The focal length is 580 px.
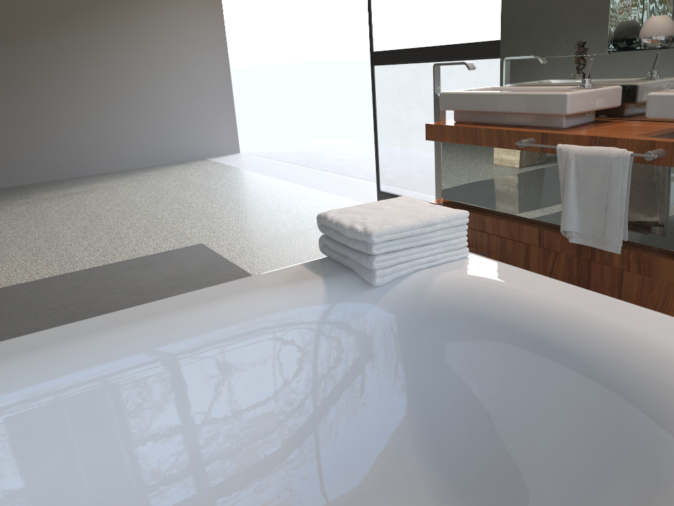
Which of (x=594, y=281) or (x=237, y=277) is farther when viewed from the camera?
(x=237, y=277)

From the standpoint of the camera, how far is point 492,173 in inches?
105

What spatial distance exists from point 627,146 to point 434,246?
39.1 inches

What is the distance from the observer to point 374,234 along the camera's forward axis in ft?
4.62

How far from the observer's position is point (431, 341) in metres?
1.41

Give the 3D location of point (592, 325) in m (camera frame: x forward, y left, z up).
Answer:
(1.17, -0.51, -0.16)

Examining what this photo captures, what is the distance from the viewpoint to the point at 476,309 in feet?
4.46

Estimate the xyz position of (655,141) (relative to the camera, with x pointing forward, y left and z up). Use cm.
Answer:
(195, -107, 35)

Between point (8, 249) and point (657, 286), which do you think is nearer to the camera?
point (657, 286)

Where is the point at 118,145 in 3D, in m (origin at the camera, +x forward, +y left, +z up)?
(6.77, 2.53, 1.17)

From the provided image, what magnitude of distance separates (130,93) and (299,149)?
2.12 metres

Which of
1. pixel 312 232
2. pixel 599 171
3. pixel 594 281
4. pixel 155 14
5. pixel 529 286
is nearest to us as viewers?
pixel 529 286

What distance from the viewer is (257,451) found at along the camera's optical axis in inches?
52.4

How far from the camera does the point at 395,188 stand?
9.38 meters

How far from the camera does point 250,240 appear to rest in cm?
367

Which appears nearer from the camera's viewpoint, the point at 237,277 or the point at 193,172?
the point at 237,277

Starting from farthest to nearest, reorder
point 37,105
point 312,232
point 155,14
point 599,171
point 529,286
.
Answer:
point 155,14 → point 37,105 → point 312,232 → point 599,171 → point 529,286

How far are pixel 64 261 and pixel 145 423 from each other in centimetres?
263

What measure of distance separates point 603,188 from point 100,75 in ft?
19.6

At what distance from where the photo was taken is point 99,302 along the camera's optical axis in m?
2.84

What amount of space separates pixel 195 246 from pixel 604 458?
2.93 meters

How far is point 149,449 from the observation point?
4.05 ft

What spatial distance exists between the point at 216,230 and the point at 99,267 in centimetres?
84
